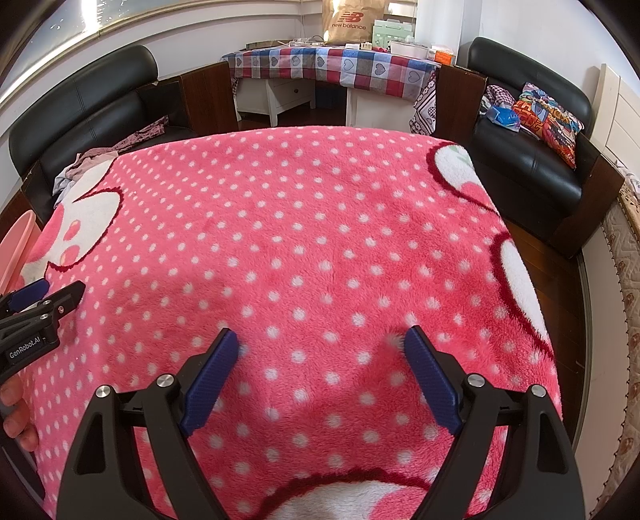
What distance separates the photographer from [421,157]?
19.2cm

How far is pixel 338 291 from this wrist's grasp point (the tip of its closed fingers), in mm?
23

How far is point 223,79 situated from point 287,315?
0.815 m

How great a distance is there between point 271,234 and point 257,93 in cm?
153.2

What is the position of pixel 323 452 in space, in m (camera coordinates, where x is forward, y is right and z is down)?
(0.083, 0.001, 0.081)

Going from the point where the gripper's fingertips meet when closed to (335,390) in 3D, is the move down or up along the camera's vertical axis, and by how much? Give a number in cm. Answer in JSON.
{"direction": "down", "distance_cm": 2.1}

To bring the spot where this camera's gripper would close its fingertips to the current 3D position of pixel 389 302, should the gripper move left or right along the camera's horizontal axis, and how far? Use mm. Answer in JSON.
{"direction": "right", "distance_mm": 35}

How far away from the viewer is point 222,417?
3.58 inches

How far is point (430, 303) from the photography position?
12.4 centimetres

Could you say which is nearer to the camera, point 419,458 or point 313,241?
point 419,458

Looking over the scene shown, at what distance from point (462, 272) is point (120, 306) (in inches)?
8.61

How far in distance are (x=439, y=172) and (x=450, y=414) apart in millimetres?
185

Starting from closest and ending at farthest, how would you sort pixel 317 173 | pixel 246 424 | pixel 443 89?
pixel 246 424
pixel 317 173
pixel 443 89

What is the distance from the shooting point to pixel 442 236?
5.67 inches

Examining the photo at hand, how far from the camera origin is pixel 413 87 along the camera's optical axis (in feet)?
2.496

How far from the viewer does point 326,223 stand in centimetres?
16.0

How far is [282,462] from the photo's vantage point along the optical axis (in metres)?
0.080

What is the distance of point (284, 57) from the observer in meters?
0.920

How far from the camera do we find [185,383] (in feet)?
0.228

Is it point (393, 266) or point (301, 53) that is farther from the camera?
point (301, 53)

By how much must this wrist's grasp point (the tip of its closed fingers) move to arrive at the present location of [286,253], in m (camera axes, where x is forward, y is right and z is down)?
(0.017, -0.022, -0.043)

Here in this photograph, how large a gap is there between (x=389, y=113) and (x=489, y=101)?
0.488m

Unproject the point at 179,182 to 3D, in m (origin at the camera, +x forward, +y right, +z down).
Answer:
(0.193, -0.132, -0.075)

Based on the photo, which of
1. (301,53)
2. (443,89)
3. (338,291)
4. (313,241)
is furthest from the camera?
(301,53)

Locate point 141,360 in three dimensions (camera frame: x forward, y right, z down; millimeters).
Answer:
(103, -101, 55)

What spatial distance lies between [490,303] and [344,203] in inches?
4.60

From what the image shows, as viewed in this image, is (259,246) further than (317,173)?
No
